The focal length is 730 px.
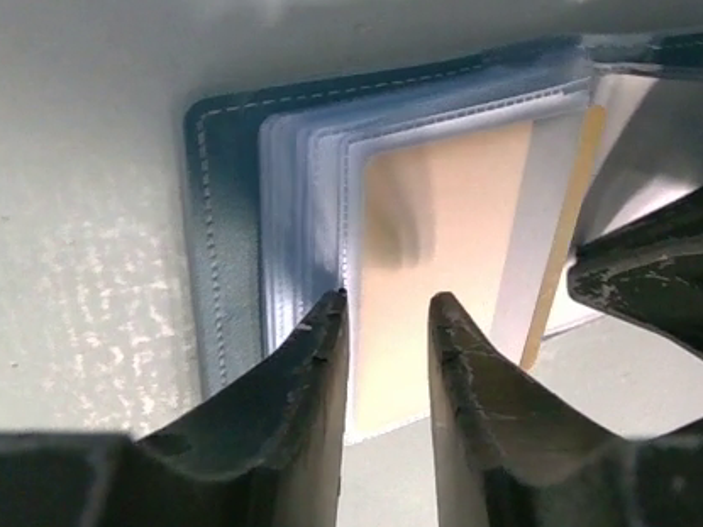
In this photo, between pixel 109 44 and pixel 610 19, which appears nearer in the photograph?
pixel 109 44

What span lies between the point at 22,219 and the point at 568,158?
10.6 cm

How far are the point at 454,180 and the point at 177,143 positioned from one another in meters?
0.053

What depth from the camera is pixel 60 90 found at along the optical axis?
4.54 inches

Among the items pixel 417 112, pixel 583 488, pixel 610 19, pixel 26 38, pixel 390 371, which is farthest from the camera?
pixel 390 371

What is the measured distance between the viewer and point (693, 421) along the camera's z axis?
0.347 metres

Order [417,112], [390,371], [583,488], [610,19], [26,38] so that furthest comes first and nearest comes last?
1. [390,371]
2. [610,19]
3. [417,112]
4. [26,38]
5. [583,488]

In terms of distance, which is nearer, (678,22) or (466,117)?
(466,117)

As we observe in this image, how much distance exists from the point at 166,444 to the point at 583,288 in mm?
142

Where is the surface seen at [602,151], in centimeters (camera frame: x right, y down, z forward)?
(6.0, -2.7, 16.9)

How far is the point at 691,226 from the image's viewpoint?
0.523 feet

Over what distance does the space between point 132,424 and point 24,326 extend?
1.67 inches

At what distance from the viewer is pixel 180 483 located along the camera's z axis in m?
0.043

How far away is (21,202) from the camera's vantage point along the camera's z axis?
12.6cm

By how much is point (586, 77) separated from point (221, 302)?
0.294 feet

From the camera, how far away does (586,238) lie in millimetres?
194

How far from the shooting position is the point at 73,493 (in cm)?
3.4

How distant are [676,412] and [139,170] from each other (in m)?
0.285

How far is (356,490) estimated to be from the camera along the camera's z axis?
246mm

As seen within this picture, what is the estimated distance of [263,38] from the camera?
12.3 cm

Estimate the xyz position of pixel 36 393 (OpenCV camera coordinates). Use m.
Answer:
(-0.065, 0.027, 0.157)

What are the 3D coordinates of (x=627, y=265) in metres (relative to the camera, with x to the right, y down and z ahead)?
(0.069, 0.000, 0.177)

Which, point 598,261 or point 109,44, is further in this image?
point 598,261
